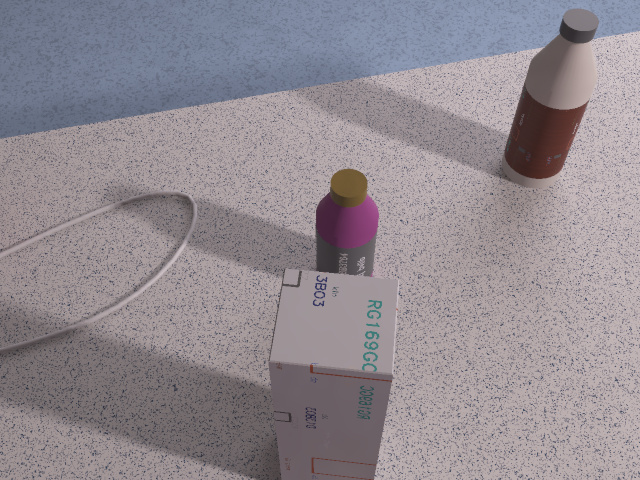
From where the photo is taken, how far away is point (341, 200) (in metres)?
0.613

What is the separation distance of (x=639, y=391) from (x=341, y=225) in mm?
293

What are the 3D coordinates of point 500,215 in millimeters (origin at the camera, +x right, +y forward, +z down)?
(180, 765, -24)

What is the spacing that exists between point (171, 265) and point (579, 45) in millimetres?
416

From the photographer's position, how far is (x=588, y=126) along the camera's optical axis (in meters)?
0.837

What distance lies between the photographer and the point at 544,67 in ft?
2.233

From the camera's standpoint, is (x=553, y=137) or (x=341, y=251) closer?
(x=341, y=251)

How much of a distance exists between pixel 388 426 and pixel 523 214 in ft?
0.872

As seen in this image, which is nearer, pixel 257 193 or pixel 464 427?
pixel 464 427

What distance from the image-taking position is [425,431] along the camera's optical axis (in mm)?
633

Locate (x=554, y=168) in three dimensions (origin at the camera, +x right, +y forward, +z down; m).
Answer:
(0.234, 0.764, -0.071)

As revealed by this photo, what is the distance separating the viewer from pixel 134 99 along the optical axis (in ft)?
6.094

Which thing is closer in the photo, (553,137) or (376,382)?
(376,382)

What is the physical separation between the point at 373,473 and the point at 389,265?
22.7cm

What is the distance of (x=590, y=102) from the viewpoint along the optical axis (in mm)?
858

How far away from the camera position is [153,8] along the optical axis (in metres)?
2.059

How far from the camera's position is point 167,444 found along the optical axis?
626mm
